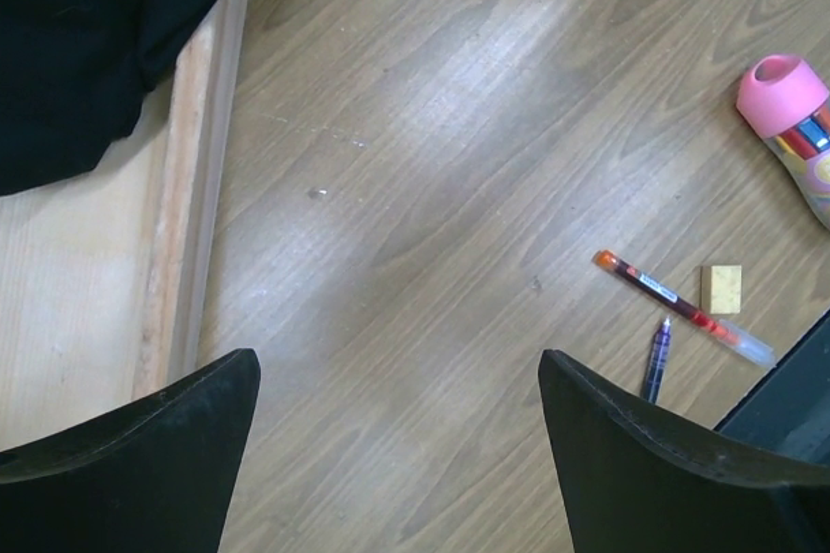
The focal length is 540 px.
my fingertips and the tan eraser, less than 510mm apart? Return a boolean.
true
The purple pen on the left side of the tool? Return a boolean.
false
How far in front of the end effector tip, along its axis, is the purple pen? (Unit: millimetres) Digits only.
99
